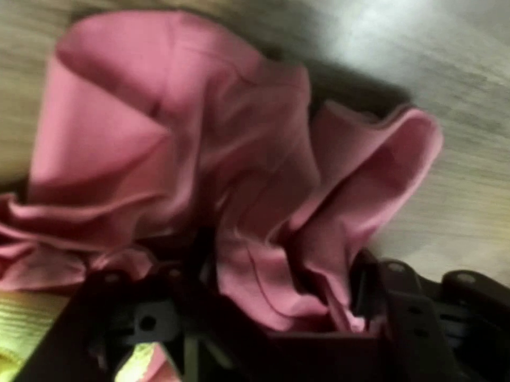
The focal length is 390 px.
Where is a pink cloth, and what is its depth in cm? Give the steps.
Position in the image: (183, 146)
Edge pixels: (39, 127), (352, 260)
Size in the image = sqrt((352 - 39)**2 + (260 - 127)**2) = 340 px
Real size ~ 10.8 cm
Depth = focal length * real size / size in the image = 390 * 10.8 / 340 = 12.4 cm
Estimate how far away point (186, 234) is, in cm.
13.8
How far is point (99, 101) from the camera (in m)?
0.099
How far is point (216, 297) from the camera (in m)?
0.101
